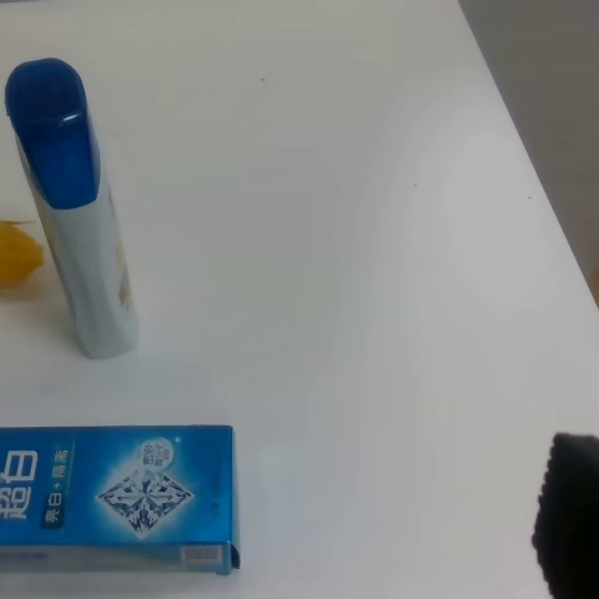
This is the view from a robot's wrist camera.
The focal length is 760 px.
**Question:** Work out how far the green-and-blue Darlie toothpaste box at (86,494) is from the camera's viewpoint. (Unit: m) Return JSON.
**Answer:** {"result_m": 0.35}

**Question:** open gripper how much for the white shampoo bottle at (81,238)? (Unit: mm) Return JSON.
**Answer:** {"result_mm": 32}

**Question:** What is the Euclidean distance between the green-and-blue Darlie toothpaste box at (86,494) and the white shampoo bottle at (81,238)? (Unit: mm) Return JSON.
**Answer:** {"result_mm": 116}

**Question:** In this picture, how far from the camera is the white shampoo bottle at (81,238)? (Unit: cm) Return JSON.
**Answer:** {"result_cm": 34}

